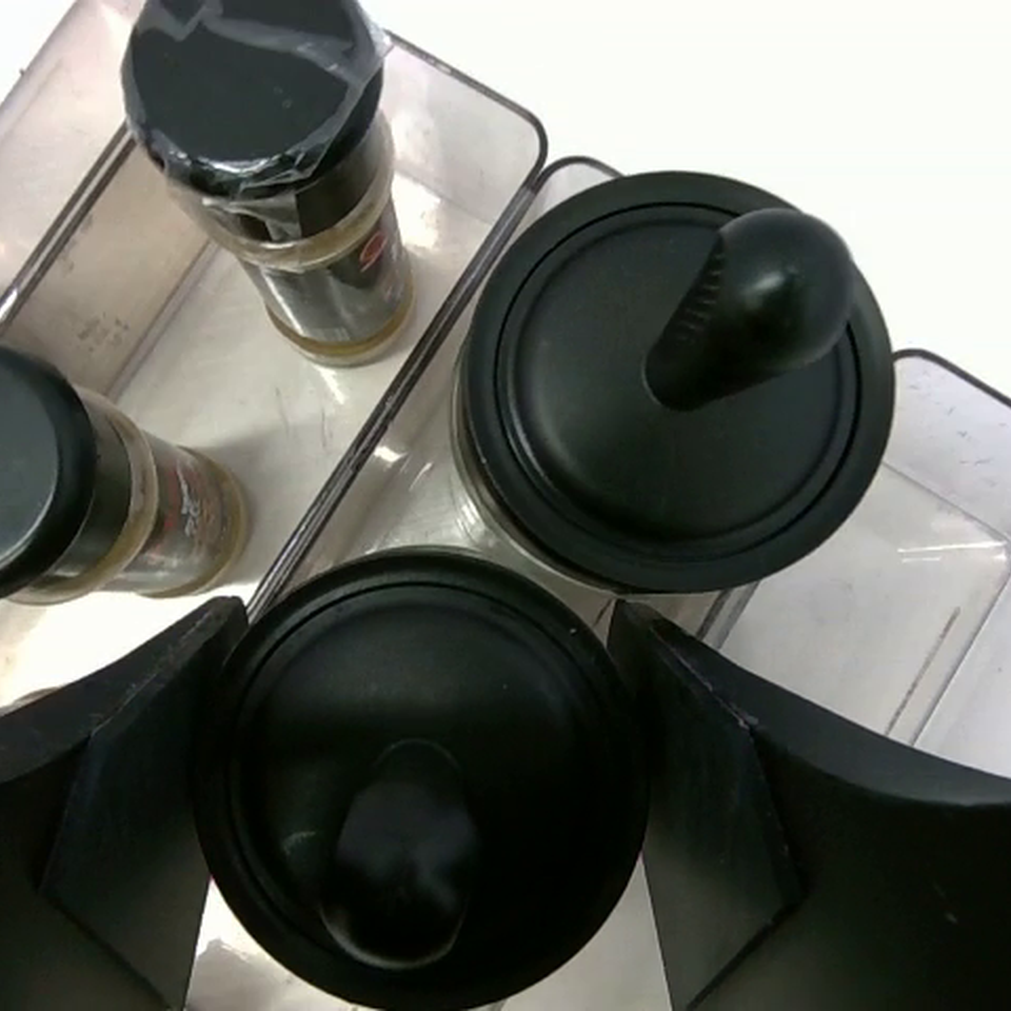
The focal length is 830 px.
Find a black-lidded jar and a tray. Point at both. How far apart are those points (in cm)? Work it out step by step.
Black-lidded jar: pixel (418, 780), depth ≈ 8.5 cm
Tray: pixel (940, 548), depth ≈ 22.0 cm
Difference in the image plane ≈ 13.9 cm
Depth difference = 22.0 − 8.5 = 13.5 cm
Distance = √(difference in the image plane² + depth difference²) = √(13.9² + 13.5²) = 19.4 cm
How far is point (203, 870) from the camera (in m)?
0.118
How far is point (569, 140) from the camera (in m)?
0.234
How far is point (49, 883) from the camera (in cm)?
7.3
